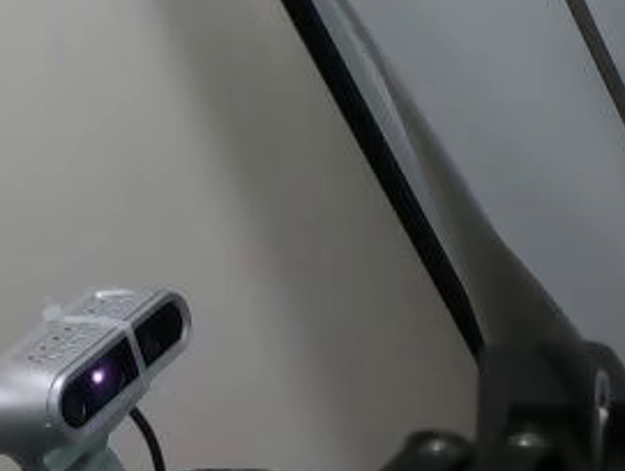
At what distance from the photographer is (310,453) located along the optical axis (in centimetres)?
116.7

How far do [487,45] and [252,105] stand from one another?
562 mm

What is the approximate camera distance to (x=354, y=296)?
3.767ft

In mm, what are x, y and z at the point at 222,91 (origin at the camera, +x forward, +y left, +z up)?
(1102, 71, 114)

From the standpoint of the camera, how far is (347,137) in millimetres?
1122

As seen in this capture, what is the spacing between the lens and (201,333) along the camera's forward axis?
113.5 centimetres

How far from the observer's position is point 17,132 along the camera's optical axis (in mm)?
1087

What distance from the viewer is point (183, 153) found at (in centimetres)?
110.8

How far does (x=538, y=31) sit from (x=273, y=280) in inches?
26.45

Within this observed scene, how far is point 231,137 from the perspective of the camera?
1.11 m

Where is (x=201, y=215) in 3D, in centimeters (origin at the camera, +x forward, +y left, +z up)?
(111.9, 8.9, 1.5)

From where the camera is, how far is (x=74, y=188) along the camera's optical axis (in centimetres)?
110.1

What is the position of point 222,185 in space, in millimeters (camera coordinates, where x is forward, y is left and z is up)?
(1117, 72, 40)

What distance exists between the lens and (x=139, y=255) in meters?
1.12
